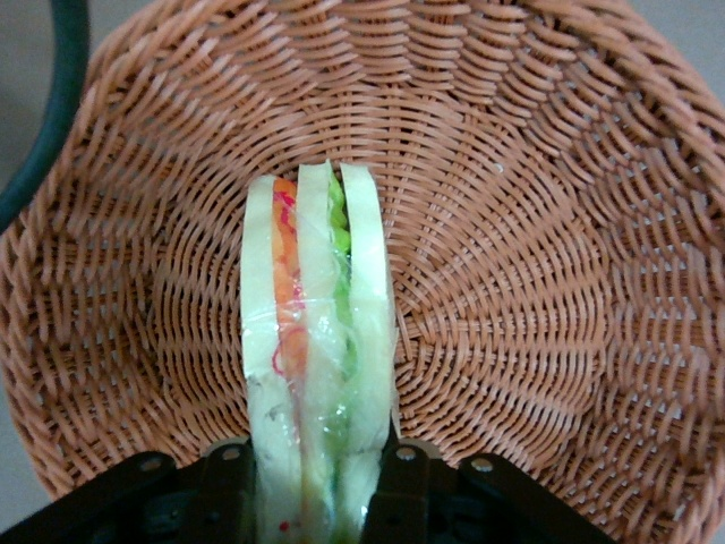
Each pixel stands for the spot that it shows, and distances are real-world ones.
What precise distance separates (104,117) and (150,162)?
1.00 inches

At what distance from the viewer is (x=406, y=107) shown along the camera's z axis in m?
0.19

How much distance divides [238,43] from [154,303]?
12.2 centimetres

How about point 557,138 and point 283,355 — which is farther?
point 557,138

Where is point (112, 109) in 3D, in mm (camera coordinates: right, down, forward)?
(-92, -61, 158)

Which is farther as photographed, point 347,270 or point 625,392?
point 625,392

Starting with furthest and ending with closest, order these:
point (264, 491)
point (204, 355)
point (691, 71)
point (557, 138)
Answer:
point (204, 355) > point (557, 138) > point (691, 71) > point (264, 491)

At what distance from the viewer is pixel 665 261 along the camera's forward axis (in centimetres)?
17.1

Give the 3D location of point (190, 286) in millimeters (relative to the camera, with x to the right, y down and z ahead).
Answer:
(-82, 4, 205)

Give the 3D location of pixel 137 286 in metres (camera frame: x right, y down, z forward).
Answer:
(-0.107, 0.004, 0.205)

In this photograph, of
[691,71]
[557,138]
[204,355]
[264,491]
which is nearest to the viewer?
[264,491]

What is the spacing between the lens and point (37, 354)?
17.6cm

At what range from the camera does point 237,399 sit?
0.21 metres

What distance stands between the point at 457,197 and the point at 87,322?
0.17 metres

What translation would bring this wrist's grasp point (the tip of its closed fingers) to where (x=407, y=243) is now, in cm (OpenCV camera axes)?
(3.0, -6.8, 3.1)

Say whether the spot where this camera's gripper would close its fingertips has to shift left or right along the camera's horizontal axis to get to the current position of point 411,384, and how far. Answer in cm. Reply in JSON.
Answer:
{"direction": "right", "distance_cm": 3.4}

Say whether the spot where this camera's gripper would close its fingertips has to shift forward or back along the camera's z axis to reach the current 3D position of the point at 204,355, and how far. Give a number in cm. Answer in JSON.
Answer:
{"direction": "forward", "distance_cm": 4.6}

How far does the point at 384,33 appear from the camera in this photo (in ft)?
0.53

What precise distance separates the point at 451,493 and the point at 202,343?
0.467ft

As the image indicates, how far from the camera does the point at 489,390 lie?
201 mm

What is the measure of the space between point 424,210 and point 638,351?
0.11m

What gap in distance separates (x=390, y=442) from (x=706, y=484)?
0.13 metres

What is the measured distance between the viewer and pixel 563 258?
0.19 meters

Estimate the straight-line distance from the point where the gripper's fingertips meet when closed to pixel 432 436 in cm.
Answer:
6.7

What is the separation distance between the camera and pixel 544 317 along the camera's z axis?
19.2 centimetres

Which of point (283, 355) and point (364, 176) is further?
point (364, 176)

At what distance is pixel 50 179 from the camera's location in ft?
0.52
